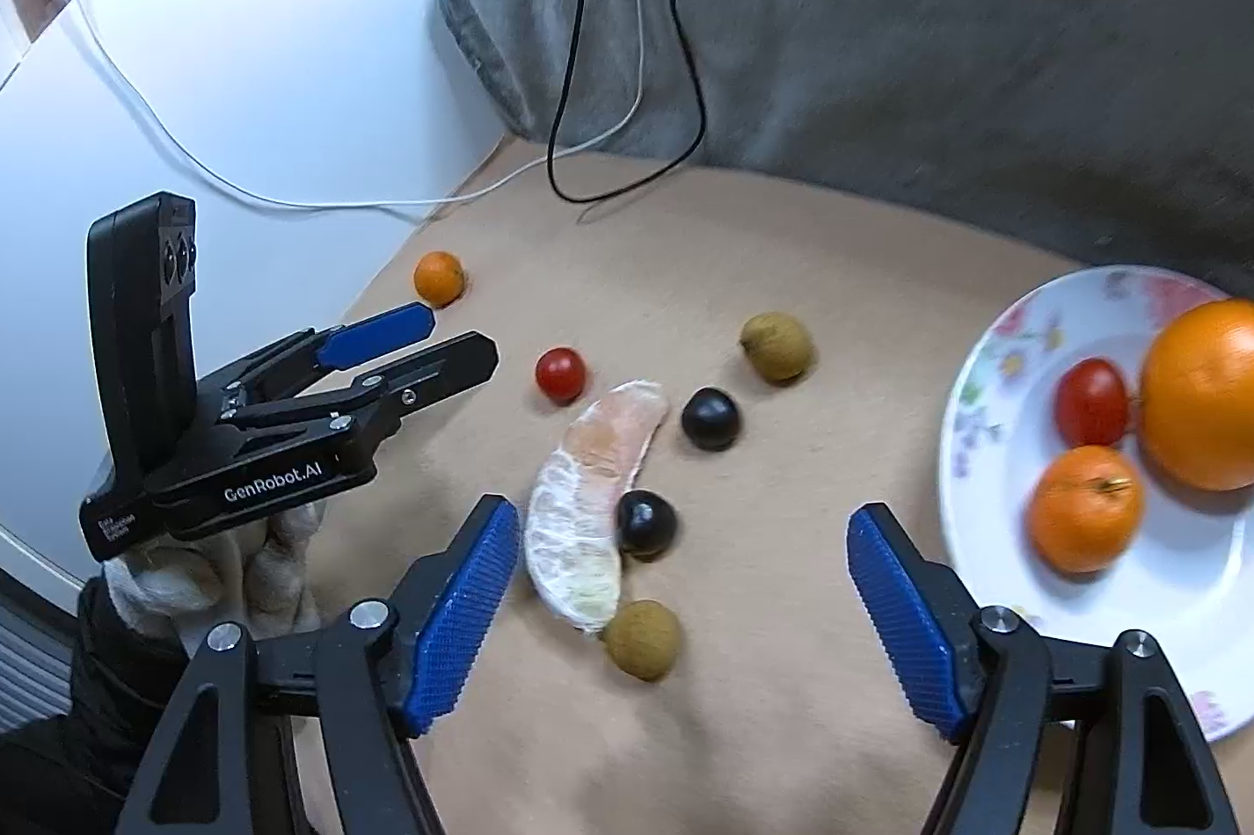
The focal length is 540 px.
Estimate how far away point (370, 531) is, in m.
0.248
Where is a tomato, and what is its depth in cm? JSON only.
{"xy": [1091, 400], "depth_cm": 14.5}
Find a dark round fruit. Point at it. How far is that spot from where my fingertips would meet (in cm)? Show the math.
Where the fingertips would meet: pixel (681, 515), depth ≈ 12.9 cm
Dark round fruit: pixel (710, 419), depth ≈ 21.0 cm
Forward = object depth - fingertip depth = 21.0 - 12.9 = 8.1 cm
Right of the fingertips ≈ 1.2 cm
Down from the fingertips ≈ -1.6 cm
Straight-line distance = √(forward² + right² + down²) = √(8.1² + 1.2² + (-1.6)²) = 8.3 cm
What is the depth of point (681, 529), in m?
0.201
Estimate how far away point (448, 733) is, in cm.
17.0
